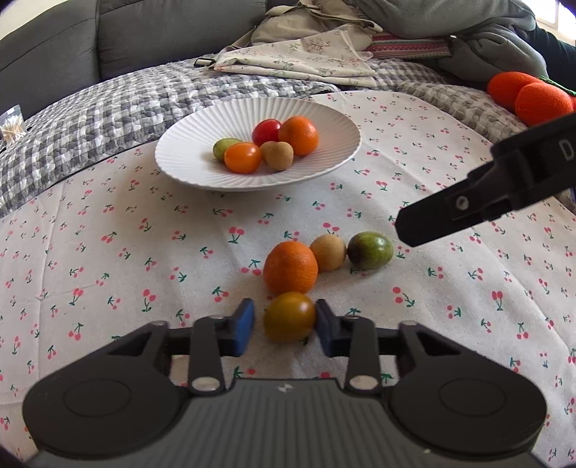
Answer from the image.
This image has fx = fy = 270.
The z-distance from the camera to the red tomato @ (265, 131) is 0.270 m.
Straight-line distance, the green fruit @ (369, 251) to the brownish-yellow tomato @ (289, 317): 0.076 m.
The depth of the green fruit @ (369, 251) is 0.174 m.
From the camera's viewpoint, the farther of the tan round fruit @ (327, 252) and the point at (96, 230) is the point at (96, 230).
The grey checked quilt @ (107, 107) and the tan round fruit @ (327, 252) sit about 0.404 m from each other.
